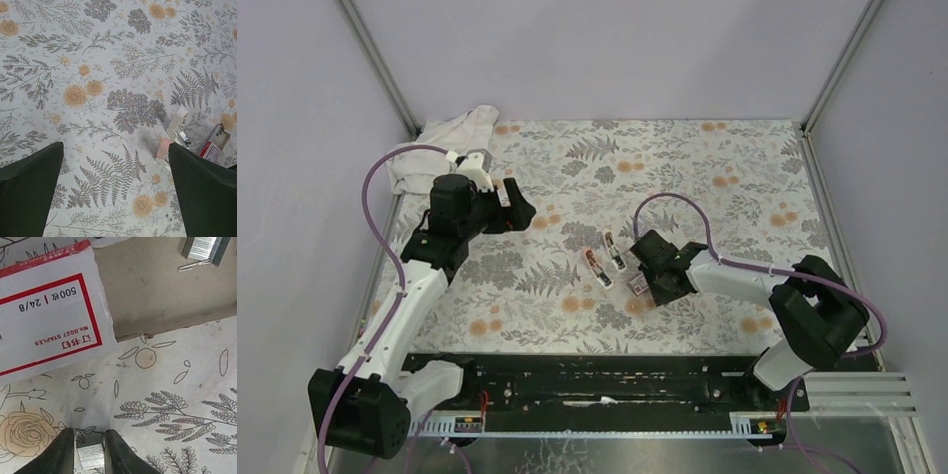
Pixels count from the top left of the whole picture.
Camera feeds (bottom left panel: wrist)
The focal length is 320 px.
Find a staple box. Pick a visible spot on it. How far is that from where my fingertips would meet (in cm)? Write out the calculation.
Where the fingertips would meet: at (88, 436), depth ≈ 14.9 cm
Staple box: at (6, 319), depth ≈ 10.4 cm
Forward = object depth − fingertip depth = 10.4 − 14.9 = -4.5 cm
Right of the fingertips ≈ -2.7 cm
Down from the fingertips ≈ -4.4 cm
Total distance = √(forward² + right² + down²) = √((-4.5)² + (-2.7)² + (-4.4)²) = 6.8 cm
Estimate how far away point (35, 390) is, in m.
0.139
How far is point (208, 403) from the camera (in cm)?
14.9
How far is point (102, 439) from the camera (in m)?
0.154
